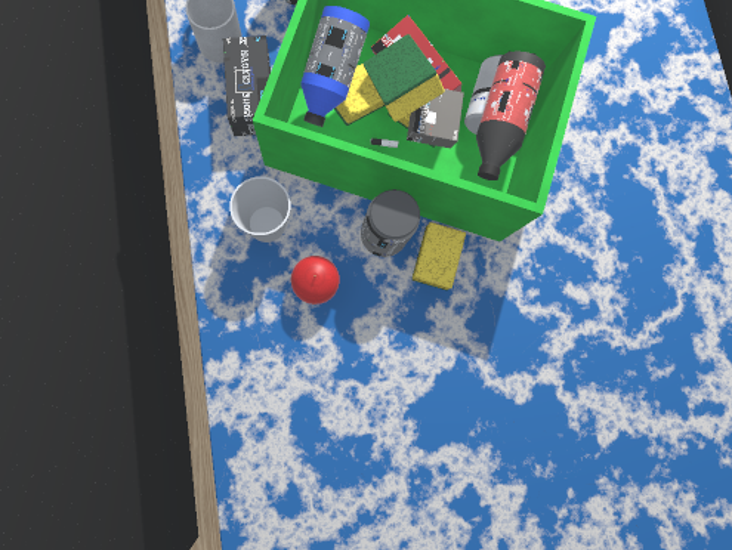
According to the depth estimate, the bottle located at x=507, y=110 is 78.0 cm from the camera.
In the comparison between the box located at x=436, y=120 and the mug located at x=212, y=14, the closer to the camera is the box.
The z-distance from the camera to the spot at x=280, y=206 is 83.9 cm.
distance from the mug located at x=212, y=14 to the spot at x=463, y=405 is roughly 74.8 cm
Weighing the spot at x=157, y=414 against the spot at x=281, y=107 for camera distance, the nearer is the spot at x=281, y=107.
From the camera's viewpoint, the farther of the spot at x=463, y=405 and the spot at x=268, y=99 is the spot at x=463, y=405.
